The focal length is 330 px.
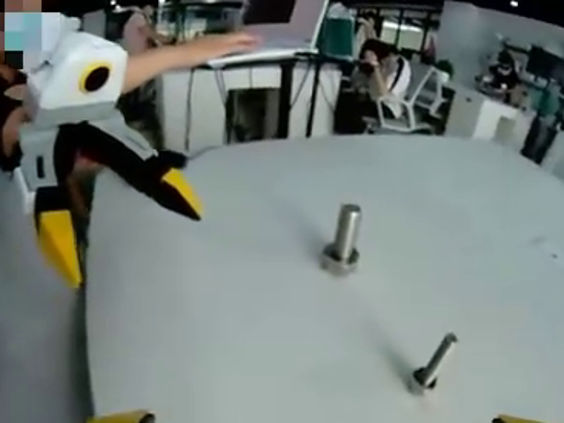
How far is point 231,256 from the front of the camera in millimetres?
325

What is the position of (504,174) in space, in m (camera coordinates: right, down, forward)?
(0.529, -0.117, 0.658)

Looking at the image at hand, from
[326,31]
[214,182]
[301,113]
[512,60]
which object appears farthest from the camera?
[512,60]

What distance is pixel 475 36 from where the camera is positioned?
9.562 feet

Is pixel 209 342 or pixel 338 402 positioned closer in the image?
pixel 338 402

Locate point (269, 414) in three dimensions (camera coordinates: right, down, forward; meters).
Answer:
(-0.010, 0.130, 0.182)

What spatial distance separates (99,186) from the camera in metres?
0.466

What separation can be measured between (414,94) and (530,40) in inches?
67.29

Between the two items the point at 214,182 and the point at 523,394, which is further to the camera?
the point at 214,182

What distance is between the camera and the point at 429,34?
3.446m

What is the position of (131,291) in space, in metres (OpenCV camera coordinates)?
(-0.143, 0.068, 0.277)

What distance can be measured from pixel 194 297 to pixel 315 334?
111mm

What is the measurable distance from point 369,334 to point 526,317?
18.8 centimetres

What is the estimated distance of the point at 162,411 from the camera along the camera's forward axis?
17.8 cm

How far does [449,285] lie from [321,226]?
15.9cm

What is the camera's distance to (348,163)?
56.6cm

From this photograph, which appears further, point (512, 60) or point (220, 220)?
point (512, 60)

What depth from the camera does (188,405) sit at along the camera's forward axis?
18.5 centimetres

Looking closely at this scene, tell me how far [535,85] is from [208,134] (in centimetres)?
310.5

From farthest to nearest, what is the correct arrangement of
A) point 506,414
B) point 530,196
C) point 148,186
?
point 530,196
point 148,186
point 506,414

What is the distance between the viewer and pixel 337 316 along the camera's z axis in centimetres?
26.1

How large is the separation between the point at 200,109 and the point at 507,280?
7.712ft

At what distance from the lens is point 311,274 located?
12.04 inches
